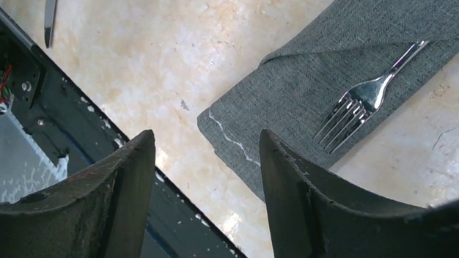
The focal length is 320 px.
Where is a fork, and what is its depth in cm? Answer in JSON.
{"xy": [358, 104], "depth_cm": 21.4}
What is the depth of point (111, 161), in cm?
10.2
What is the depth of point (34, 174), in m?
0.454
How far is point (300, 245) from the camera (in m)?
0.081
